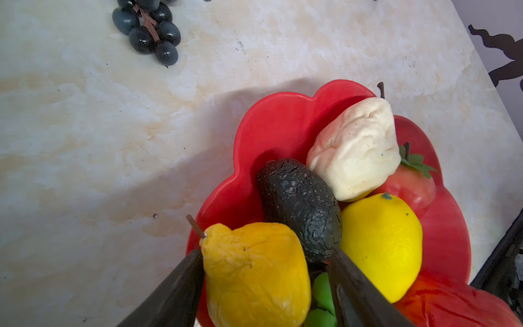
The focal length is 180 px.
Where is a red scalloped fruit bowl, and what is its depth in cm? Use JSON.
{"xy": [282, 124], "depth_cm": 15.1}
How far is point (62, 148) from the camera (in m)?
0.128
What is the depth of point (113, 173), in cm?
13.5
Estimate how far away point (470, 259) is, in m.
0.175
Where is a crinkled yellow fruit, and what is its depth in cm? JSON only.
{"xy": [255, 265], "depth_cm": 7.8}
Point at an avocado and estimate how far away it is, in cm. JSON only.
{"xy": [298, 200], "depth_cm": 12.4}
